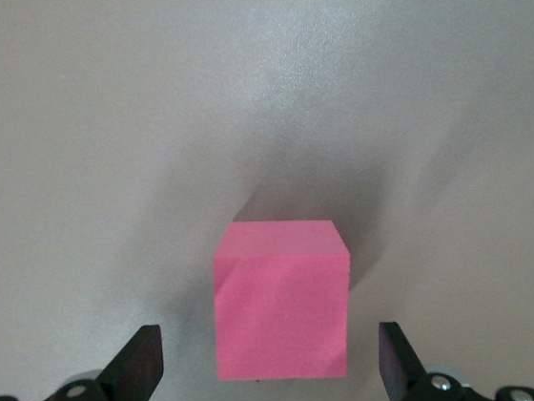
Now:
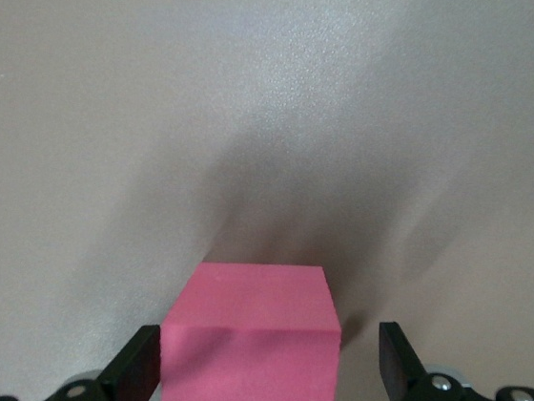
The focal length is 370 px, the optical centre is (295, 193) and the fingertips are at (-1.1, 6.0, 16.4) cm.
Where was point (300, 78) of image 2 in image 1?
[306, 65]
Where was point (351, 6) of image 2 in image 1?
[344, 3]
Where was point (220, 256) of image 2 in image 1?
[247, 216]
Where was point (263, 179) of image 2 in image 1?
[279, 149]
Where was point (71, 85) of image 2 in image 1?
[119, 80]
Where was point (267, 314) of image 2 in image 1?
[290, 248]
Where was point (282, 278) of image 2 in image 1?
[300, 229]
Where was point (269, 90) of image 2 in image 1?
[280, 76]
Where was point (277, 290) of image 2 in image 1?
[296, 236]
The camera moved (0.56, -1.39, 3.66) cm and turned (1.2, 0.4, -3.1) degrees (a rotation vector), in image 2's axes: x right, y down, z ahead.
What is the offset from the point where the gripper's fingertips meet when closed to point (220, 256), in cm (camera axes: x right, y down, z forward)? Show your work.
Same point in image 1: (247, 216)
Lens distortion: small
Corrected for the turn = (247, 216) rotated by (-1.2, -0.4, 3.1) degrees = (243, 221)
Disparity in y = 221 - 256 = -35 px
Pixels from centre = 221 - 193 = 28 px
Depth = (focal length * move down - pixels from centre * move ahead) / disparity = (370 * (-1.39) - 28 * 3.66) / (-35) = (-514.3 - 102.48) / (-35) = -616.78 / (-35) = 17.6 cm
Right of the camera = (x - centre x) * depth / focal length = (220 - 295) * 17.6 / 370 = -3.6 cm
Down from the camera = (y - centre y) * depth / focal length = (256 - 193) * 17.6 / 370 = 3.0 cm
From the fingertips = (right, down, depth) - fingertips = (-3.6, 3.0, 17.6) - (-1.1, 6.0, 16.4) = (-2.5, -3.0, 1.2) cm
Between the fingers? no
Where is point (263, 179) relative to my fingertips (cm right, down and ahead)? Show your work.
Same point in image 1: (279, 149)
Lens distortion: small
Corrected for the turn = (279, 149) rotated by (-1.2, -0.4, 3.1) degrees = (279, 156)
Disparity in y = 156 - 179 = -23 px
Pixels from centre = 156 - 193 = -37 px
Depth = (focal length * move down - pixels from centre * move ahead) / disparity = (370 * (-1.39) - (-37) * 3.66) / (-23) = (-514.3 - (-135.42)) / (-23) = -378.88 / (-23) = 16.5 cm
Right of the camera = (x - centre x) * depth / focal length = (263 - 295) * 16.5 / 370 = -1.4 cm
Down from the camera = (y - centre y) * depth / focal length = (179 - 193) * 16.5 / 370 = -0.6 cm
From the fingertips = (right, down, depth) - fingertips = (-1.4, -0.6, 16.5) - (-1.1, 6.0, 16.4) = (-0.3, -6.6, 0.1) cm
Between the fingers? no
